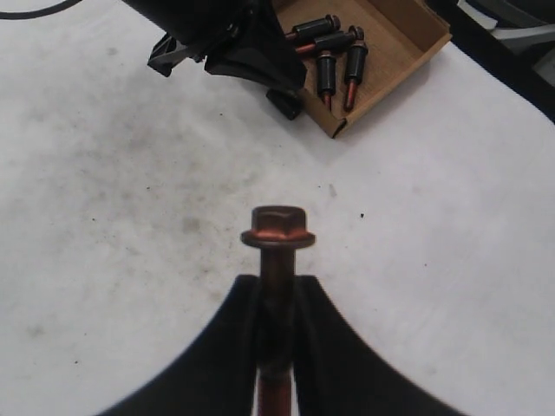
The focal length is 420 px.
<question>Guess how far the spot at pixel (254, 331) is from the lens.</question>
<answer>3.7in</answer>
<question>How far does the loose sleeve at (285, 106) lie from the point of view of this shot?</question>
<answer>15.7in</answer>
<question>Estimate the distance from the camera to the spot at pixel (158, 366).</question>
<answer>13.0in</answer>
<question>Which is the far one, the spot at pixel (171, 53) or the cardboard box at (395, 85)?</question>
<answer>the cardboard box at (395, 85)</answer>
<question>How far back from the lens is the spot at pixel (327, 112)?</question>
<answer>15.1in</answer>
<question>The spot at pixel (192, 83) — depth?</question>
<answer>16.1in</answer>
